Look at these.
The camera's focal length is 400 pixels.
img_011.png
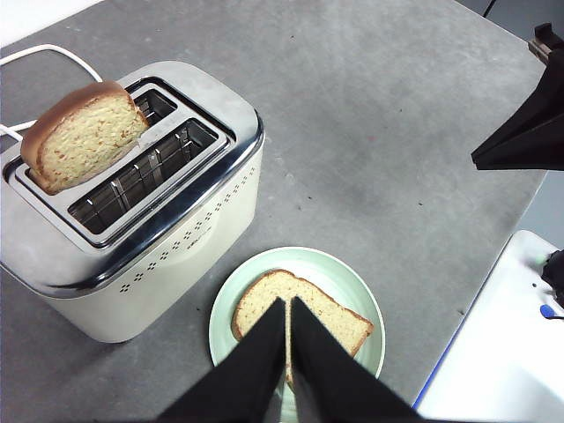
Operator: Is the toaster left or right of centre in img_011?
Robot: left
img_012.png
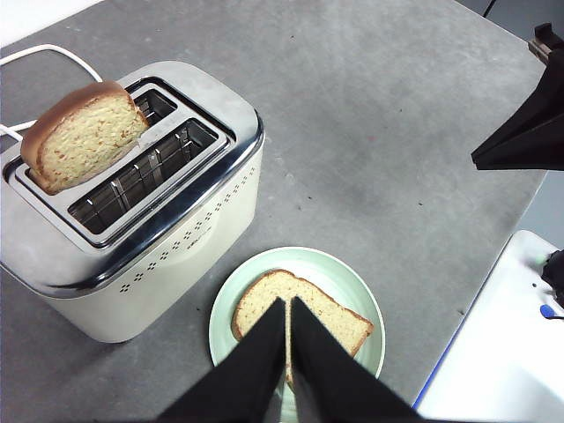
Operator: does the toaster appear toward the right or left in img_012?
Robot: left
